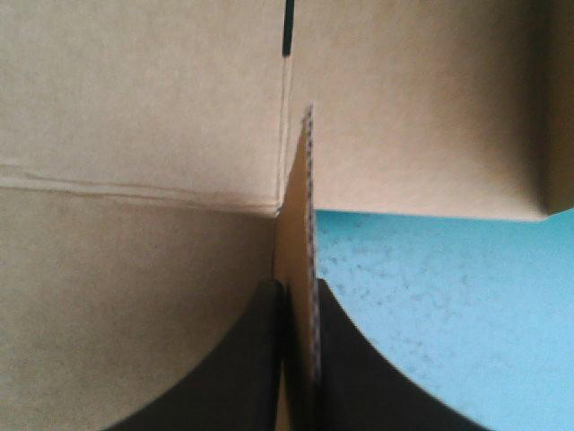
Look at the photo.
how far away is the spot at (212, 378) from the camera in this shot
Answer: 2.9 inches
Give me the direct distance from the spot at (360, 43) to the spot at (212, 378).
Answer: 7.9 inches
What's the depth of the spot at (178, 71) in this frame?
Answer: 8.0 inches
